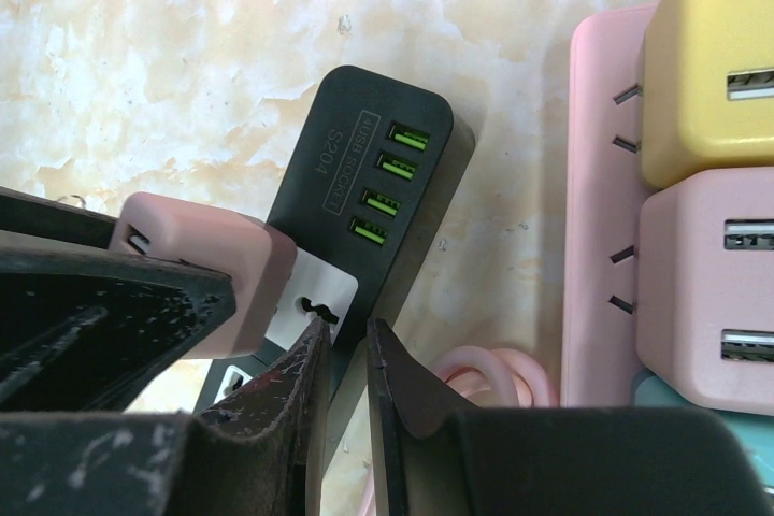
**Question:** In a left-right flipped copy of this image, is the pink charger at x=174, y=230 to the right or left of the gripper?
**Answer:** Right.

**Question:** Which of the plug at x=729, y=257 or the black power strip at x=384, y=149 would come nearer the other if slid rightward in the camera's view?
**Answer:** The black power strip.

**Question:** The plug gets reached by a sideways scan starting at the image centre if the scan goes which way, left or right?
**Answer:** Right.

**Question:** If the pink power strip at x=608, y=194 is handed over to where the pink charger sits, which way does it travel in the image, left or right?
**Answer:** Left.

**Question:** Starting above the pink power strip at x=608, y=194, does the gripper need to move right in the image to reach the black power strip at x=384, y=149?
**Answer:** No.

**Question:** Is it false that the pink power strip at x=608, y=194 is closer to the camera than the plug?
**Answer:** Yes.

